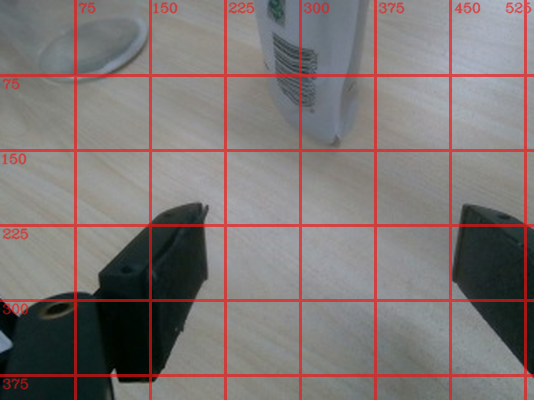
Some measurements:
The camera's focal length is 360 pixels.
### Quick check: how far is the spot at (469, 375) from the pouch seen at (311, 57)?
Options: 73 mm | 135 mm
135 mm

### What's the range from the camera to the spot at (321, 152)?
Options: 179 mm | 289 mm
179 mm

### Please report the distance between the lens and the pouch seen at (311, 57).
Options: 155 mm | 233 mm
155 mm

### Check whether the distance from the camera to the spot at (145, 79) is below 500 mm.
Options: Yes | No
Yes

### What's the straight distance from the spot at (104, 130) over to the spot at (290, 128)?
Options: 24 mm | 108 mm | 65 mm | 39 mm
108 mm

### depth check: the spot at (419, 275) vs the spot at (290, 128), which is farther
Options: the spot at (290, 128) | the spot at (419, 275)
the spot at (290, 128)

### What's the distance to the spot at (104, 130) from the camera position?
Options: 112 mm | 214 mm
214 mm

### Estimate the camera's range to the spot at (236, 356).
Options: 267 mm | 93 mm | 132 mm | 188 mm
132 mm

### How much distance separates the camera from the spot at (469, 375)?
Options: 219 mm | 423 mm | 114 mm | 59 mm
114 mm

